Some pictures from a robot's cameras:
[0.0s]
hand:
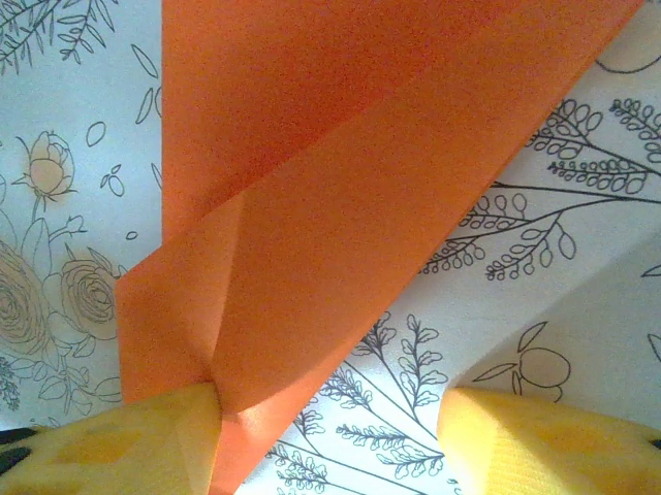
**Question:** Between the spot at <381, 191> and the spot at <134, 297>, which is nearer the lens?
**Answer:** spot at <381, 191>

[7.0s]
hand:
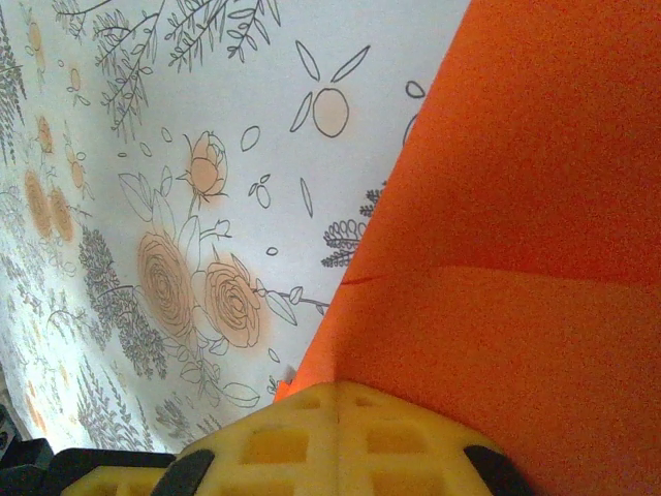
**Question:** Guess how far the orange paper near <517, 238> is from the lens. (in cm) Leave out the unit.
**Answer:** 5.7

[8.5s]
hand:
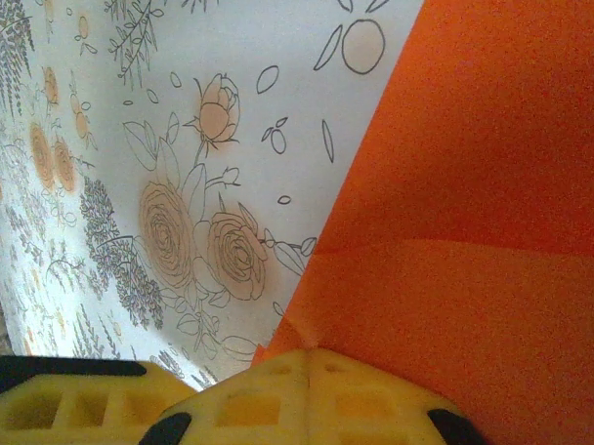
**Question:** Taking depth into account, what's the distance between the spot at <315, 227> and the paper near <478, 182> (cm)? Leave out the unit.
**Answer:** 3.8

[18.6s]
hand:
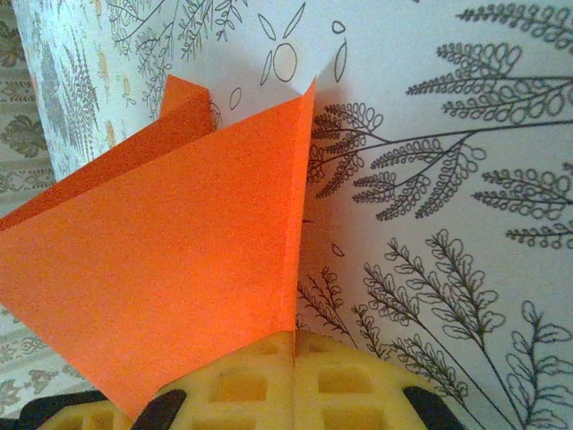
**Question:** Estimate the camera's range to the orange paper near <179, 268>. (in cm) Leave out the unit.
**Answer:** 8.8

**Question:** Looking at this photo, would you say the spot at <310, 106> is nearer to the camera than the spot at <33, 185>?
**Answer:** Yes.

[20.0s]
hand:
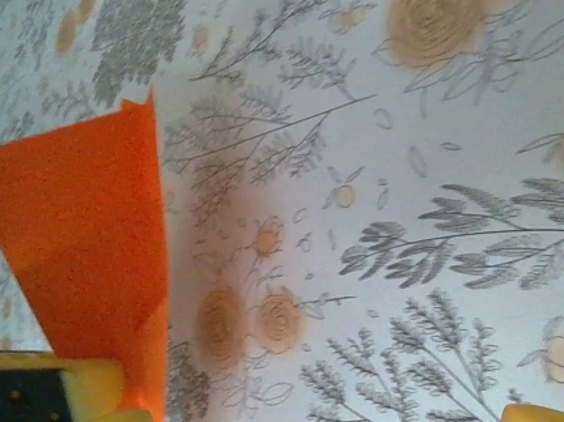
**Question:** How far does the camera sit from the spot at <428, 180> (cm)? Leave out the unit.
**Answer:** 18.1

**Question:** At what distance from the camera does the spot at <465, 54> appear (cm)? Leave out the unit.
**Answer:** 17.6

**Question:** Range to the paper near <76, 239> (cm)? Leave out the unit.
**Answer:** 22.2

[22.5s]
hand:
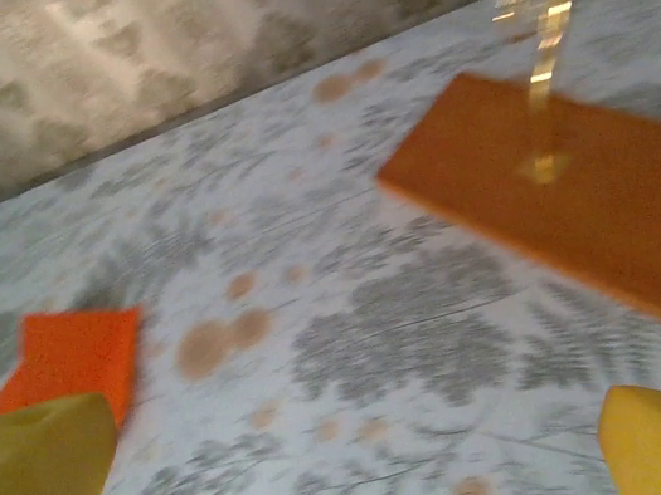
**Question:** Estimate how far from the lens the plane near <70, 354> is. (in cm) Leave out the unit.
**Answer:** 39.2

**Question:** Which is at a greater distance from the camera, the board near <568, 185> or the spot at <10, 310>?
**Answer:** spot at <10, 310>

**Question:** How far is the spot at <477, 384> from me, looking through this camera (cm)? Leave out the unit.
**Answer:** 28.7

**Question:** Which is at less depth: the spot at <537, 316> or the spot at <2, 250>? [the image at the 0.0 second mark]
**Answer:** spot at <537, 316>

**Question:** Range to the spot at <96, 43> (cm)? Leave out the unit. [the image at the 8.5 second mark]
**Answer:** 14.4

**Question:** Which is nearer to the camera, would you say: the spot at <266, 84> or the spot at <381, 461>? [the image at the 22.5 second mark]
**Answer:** spot at <381, 461>

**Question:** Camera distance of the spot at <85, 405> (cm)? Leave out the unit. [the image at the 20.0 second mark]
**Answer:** 20.3

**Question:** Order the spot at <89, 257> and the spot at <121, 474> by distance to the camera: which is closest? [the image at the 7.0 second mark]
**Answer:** spot at <121, 474>

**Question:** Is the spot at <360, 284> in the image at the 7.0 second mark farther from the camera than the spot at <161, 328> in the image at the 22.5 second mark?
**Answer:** No.

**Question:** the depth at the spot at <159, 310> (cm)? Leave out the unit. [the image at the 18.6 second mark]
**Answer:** 9.1

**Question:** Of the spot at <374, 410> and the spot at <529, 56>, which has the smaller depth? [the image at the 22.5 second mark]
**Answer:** spot at <374, 410>

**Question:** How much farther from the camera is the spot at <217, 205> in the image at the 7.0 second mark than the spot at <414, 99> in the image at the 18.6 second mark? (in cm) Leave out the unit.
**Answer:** 4.8

